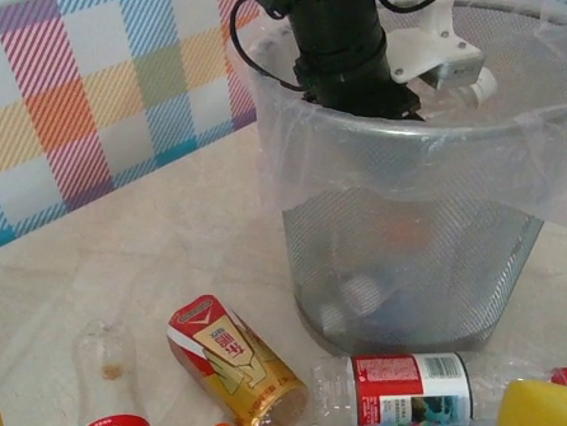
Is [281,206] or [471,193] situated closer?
[471,193]

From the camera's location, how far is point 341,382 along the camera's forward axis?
419mm

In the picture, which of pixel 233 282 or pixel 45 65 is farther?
pixel 45 65

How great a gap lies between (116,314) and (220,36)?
1.688 feet

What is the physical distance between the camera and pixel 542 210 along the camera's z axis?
351mm

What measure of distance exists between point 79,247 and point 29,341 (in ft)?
0.510

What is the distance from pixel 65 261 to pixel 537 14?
1.906 feet

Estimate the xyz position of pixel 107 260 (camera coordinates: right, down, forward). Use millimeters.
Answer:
(-229, 61, 631)

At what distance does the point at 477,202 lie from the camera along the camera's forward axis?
0.339 metres

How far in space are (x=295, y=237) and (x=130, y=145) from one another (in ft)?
1.528

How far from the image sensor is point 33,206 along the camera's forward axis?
0.732 m

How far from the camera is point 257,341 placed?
0.449 metres

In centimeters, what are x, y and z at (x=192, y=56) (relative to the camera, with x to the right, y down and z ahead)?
(-15.1, -26.0, 82.3)

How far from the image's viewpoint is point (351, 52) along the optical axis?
330mm

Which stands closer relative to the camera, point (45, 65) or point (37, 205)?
point (45, 65)

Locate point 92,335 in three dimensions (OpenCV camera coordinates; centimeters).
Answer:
(-19.4, 12.4, 49.0)

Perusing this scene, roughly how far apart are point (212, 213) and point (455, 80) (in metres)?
0.396

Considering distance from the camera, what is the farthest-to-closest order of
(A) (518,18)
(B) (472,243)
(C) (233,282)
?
(C) (233,282) > (A) (518,18) > (B) (472,243)

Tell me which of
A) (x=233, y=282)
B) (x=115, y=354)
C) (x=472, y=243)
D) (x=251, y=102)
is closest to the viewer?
(x=472, y=243)

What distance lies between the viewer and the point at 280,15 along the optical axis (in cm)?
32.1

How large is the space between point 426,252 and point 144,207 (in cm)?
46.0

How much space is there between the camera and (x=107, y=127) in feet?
2.513

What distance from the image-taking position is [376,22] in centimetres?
32.9
